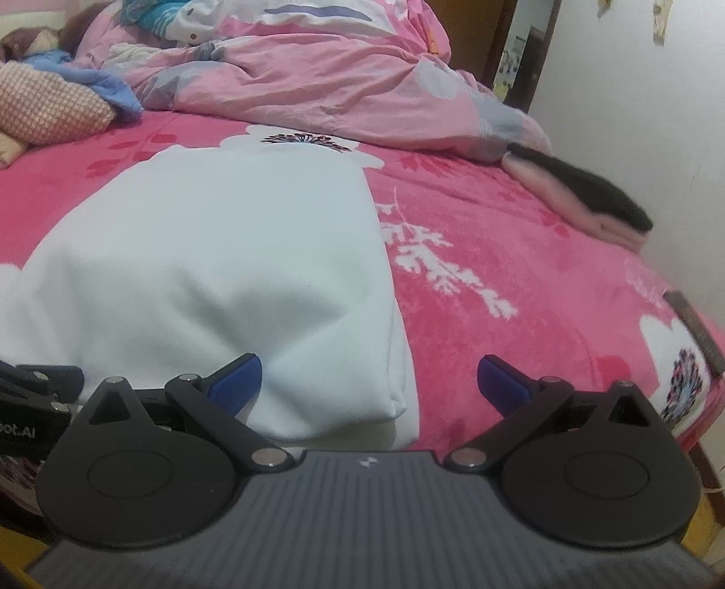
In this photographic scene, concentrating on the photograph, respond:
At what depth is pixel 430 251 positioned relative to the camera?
11.15 inches

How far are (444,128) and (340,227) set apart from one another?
0.492m

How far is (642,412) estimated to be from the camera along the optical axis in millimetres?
61

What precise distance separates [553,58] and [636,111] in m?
0.844

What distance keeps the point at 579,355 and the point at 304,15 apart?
89.2cm

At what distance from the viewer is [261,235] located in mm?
182

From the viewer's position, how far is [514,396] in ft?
0.327

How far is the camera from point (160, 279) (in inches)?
5.46

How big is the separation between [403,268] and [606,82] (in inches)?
70.28

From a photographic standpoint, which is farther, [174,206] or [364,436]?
[174,206]

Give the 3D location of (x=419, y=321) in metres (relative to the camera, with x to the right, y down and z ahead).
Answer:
(0.032, 0.026, 0.210)

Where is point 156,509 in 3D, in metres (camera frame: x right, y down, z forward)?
(-0.034, 0.037, 0.037)

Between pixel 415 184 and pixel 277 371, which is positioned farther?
pixel 415 184

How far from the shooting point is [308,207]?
220 mm

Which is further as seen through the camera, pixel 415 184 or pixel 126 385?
pixel 415 184

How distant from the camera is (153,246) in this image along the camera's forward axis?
0.153 metres

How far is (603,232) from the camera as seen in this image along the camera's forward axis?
1.541 ft
